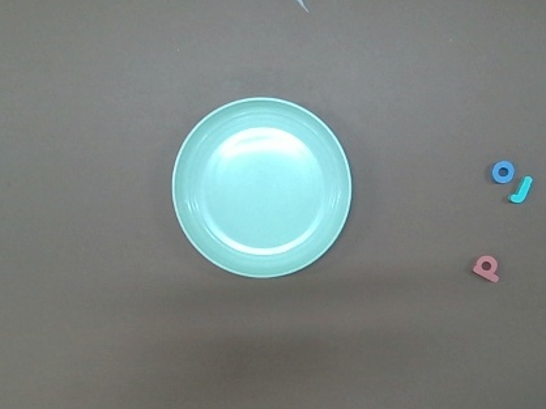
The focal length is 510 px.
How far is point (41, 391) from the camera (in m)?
0.616
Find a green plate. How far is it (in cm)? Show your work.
Position in the image: (263, 187)
Edge pixels: (171, 188), (352, 188)
Size in pixels = 352 - 171 = 181 px
Actual size ≈ 19.8 cm
Distance from the camera = focal length · actual size / size in pixels = 510 · 19.8 / 181 = 55.8 cm
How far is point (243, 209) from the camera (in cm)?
57.9
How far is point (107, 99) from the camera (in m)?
0.574
